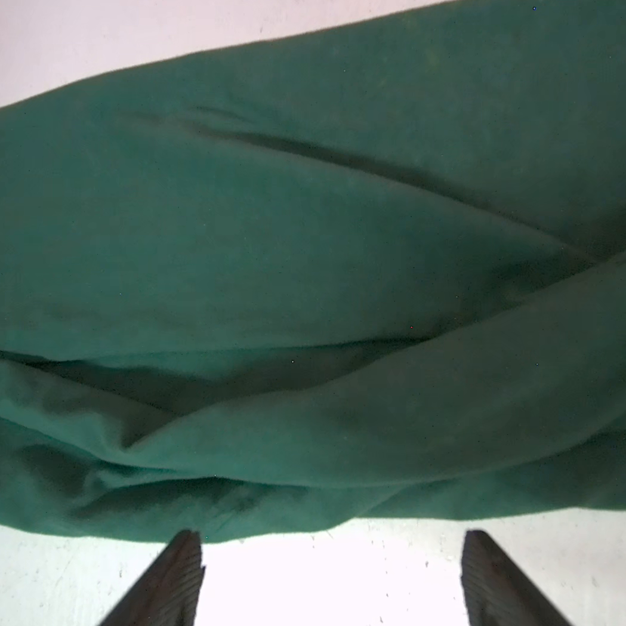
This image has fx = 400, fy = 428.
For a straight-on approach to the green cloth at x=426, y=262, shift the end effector 4.2 cm right and 3.5 cm up.
